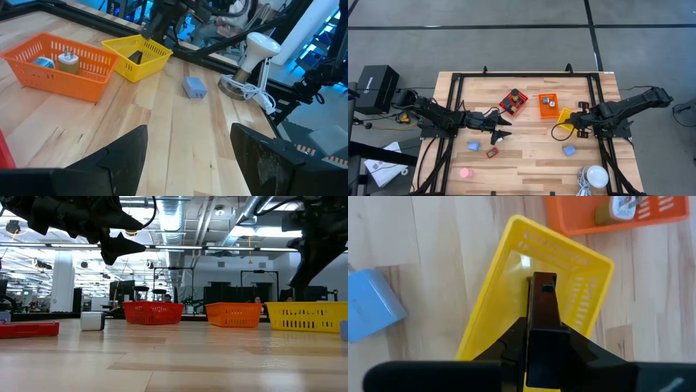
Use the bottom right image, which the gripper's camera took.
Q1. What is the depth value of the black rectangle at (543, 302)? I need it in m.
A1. 0.098 metres

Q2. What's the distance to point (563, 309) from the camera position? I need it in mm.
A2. 221 millimetres

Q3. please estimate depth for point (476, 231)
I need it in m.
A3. 0.204 metres

